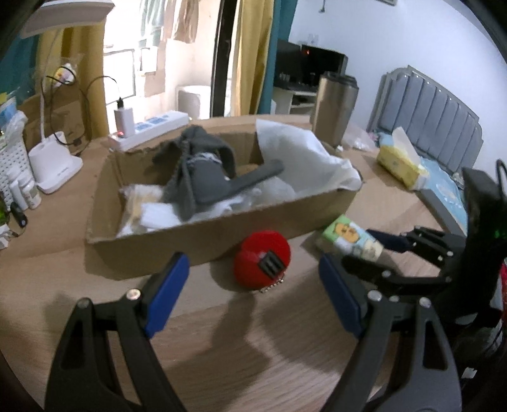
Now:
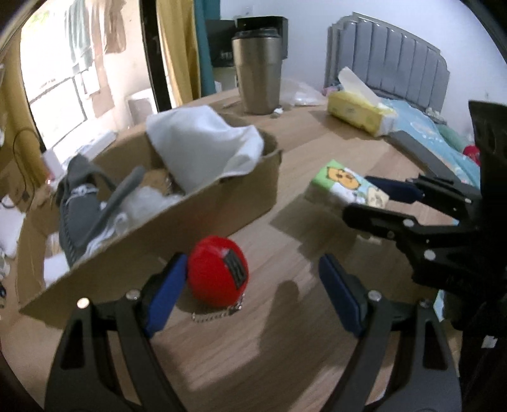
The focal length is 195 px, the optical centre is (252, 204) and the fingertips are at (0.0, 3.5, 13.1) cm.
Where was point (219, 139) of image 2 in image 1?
[323, 161]
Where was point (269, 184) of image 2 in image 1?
[347, 204]
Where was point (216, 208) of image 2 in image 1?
[324, 206]
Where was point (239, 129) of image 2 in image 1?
[337, 159]
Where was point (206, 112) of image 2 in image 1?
[312, 137]
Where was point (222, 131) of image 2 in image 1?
[325, 156]
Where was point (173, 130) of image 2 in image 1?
[283, 140]
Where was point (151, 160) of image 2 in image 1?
[250, 155]
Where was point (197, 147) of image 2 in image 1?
[303, 161]
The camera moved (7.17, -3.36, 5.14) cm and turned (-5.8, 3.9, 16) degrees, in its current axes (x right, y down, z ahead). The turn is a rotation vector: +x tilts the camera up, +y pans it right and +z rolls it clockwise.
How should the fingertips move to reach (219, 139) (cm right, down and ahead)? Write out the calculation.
In image 1: (323, 161)
Lens distortion: too large to triangulate
Estimated depth ~ 14.3 cm
Right of the camera ~ -2.5 cm
Down from the camera ~ -5.0 cm
Offset = (right, down, depth) - fingertips = (-2.5, -5.0, 14.3) - (0.0, 3.5, 13.1) = (-2.5, -8.5, 1.2) cm
Is that point where the fingertips would close? no
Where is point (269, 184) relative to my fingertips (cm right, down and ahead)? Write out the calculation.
In image 1: (347, 204)
Lens distortion: too large to triangulate
Estimated depth ~ 14.9 cm
Right of the camera = (x - centre x) * depth / focal length = (269 - 252) * 14.9 / 195 = 1.3 cm
Down from the camera = (y - centre y) * depth / focal length = (184 - 204) * 14.9 / 195 = -1.5 cm
Offset = (right, down, depth) - fingertips = (1.3, -1.5, 14.9) - (0.0, 3.5, 13.1) = (1.3, -5.0, 1.8) cm
Is that point where the fingertips would close? no
